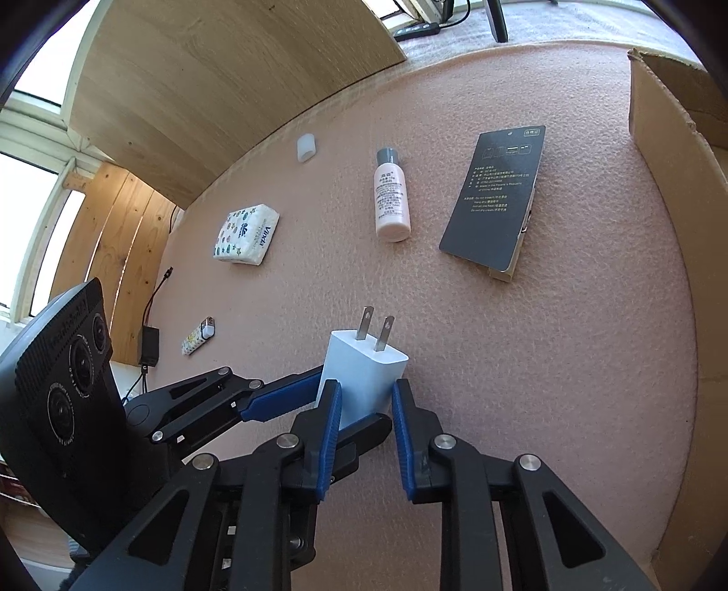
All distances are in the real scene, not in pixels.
[INFO] spatial distance pixel column 469, row 479 to pixel column 313, row 185: 24.5 centimeters
[INFO] estimated depth of pixel column 159, row 453: 8.7 centimeters
[INFO] pixel column 313, row 185 z-depth: 23.1 centimeters
[INFO] depth reading for pixel column 391, row 449: 13.9 centimeters
